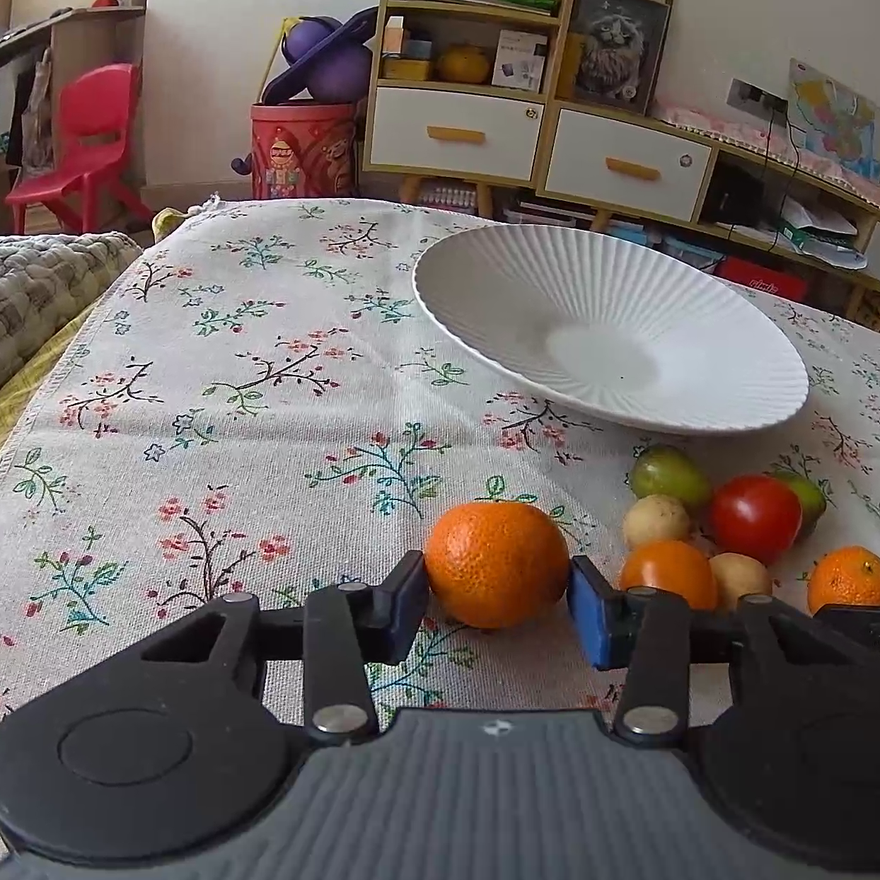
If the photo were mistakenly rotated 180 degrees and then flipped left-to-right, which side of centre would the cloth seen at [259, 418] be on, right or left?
Left
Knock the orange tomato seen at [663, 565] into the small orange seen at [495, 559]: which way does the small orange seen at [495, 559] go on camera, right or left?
Left
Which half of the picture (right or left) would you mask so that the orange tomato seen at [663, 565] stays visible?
Left
